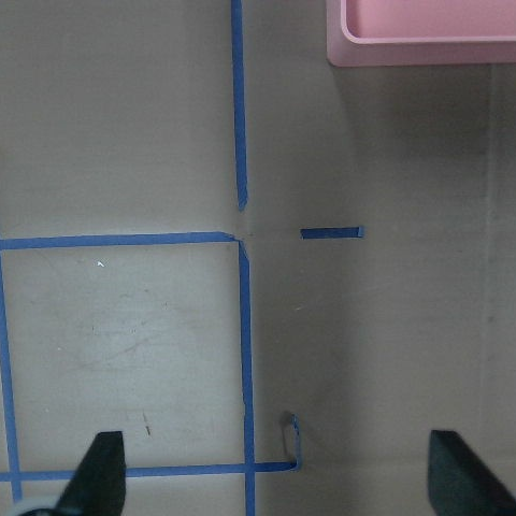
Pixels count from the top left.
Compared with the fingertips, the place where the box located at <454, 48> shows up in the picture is higher.
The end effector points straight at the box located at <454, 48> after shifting 15.2 cm to the right and 19.6 cm up.
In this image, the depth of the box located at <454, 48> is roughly 39.0 cm.
